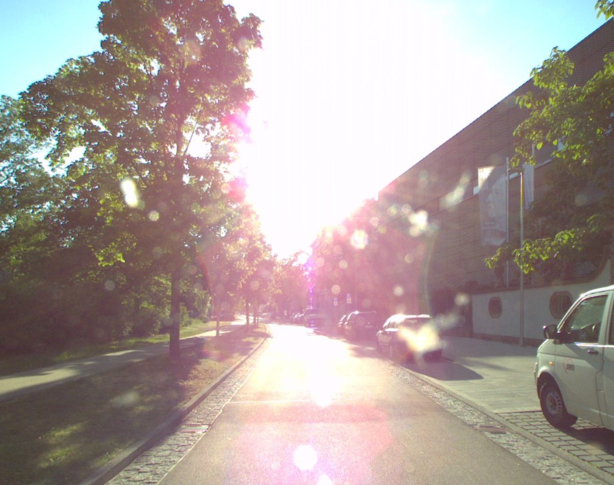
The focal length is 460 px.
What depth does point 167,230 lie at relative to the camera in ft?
36.6

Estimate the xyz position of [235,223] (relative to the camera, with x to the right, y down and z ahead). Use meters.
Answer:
(-2.12, -0.52, 13.83)

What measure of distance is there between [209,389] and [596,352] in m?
6.81

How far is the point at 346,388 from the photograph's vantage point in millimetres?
9139

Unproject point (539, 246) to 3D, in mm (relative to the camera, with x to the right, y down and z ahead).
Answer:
(7771, 161, 15408)

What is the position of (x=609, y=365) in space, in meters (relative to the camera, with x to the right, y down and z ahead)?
(3.34, 1.34, 4.89)

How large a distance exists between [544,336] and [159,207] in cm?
777

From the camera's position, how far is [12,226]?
48.7m

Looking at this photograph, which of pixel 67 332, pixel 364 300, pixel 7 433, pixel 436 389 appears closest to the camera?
pixel 7 433

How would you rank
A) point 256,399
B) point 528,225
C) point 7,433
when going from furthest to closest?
point 528,225, point 256,399, point 7,433

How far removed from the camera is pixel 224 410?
7244mm

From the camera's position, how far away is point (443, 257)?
3779 centimetres

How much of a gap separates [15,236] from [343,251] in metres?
33.9

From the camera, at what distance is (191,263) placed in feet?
42.1

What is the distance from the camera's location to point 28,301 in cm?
1387

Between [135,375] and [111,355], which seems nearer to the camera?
[135,375]

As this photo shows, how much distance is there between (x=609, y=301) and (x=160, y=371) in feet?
29.3

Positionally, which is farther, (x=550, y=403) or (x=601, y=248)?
(x=601, y=248)

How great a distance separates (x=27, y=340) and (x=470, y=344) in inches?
667

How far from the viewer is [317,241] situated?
79.4m

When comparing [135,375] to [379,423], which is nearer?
[379,423]

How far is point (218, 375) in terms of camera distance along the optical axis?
10.8m

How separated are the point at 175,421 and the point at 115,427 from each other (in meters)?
0.87
